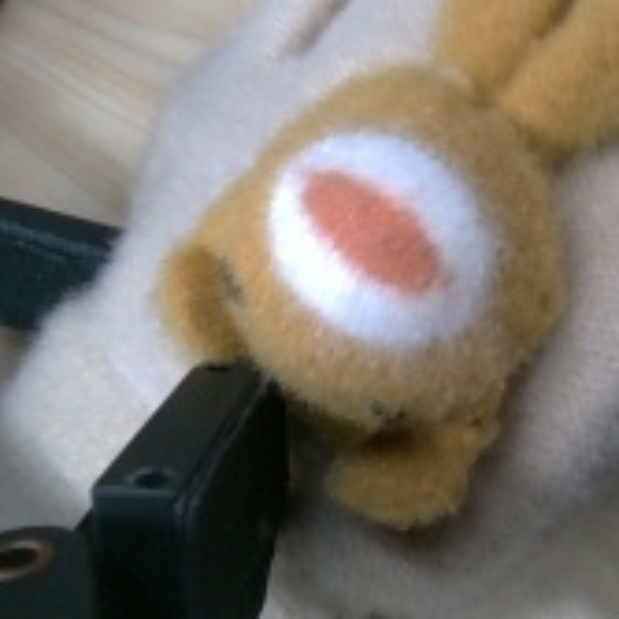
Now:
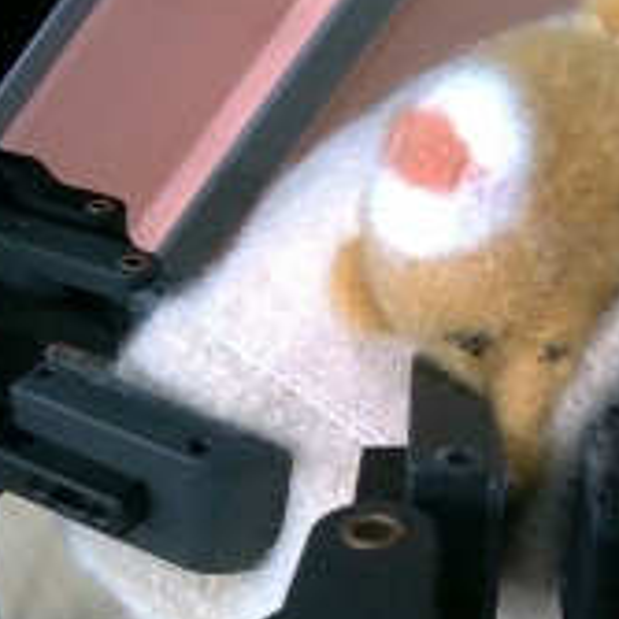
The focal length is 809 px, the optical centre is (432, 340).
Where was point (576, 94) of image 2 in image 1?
moved
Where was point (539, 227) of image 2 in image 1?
moved
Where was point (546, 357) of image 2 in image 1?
moved
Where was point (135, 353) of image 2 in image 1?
moved
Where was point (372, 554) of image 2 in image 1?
on the gripper
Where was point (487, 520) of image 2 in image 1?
on the gripper
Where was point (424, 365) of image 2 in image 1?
moved
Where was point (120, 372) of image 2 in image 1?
moved
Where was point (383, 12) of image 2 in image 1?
out of view
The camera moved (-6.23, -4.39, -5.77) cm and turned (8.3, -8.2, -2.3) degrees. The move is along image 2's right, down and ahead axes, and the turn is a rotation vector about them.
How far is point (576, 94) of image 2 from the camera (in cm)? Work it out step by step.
Match in image 1: it moved, so can't triangulate
Depth ≈ 8.9 cm
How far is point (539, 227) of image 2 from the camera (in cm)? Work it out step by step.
Match in image 1: it moved, so can't triangulate
Depth ≈ 9.0 cm
